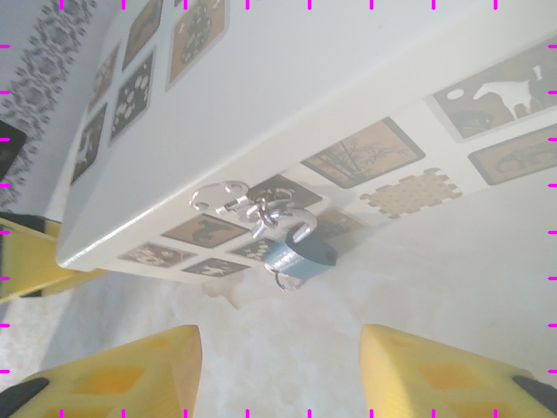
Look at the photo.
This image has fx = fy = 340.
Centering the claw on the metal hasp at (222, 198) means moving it 19mm to the left and 28mm up.
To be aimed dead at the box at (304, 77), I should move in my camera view up.
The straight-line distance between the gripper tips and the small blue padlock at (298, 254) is 49mm.
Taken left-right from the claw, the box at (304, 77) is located 6mm to the right.
